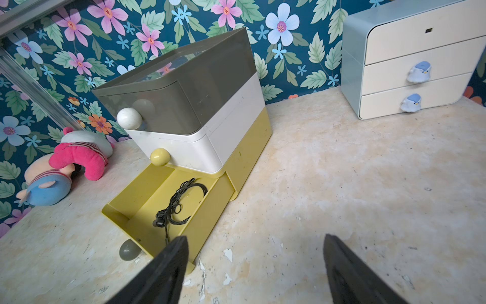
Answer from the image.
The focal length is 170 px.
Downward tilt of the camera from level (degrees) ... 37
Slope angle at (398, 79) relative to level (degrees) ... 88
